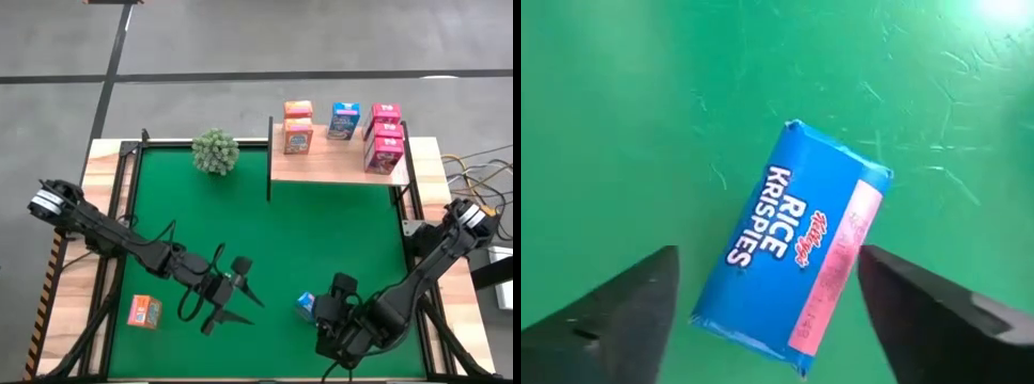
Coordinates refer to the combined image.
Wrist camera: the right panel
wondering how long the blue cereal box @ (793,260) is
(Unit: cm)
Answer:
close to 6.7 cm
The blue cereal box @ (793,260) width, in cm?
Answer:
My estimate is 3.7 cm.
